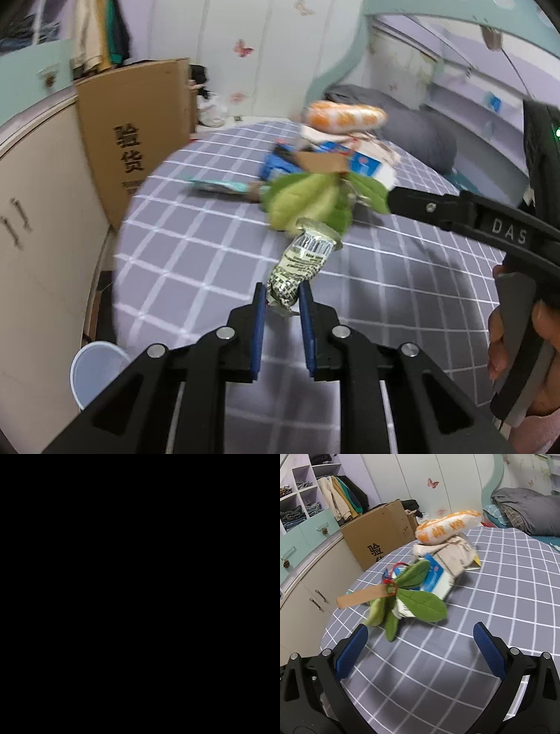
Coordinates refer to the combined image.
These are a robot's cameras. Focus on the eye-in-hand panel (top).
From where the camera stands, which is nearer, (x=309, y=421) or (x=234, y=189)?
(x=309, y=421)

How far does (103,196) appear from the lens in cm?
82.4

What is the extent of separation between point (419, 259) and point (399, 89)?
1.981m

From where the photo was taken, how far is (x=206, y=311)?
0.137m

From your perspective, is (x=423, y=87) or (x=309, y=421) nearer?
(x=309, y=421)

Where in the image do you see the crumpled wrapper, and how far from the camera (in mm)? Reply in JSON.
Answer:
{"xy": [301, 266], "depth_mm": 131}

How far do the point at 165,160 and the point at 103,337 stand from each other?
2.600 feet

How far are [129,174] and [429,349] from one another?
107.1 cm

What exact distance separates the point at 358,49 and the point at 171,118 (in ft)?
4.583

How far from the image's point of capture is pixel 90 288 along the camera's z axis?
2.310 ft

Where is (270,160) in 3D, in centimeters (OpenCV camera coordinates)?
(-1.1, -7.1, 23.7)

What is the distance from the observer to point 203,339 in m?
0.071

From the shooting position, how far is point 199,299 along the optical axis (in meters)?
0.143

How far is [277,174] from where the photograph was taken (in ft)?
0.736

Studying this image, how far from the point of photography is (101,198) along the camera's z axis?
0.831 m

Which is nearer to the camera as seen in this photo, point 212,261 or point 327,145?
point 212,261

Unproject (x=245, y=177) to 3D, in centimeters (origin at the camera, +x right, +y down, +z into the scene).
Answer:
(-4.0, -5.8, 26.1)

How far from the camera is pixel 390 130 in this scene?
3.391ft
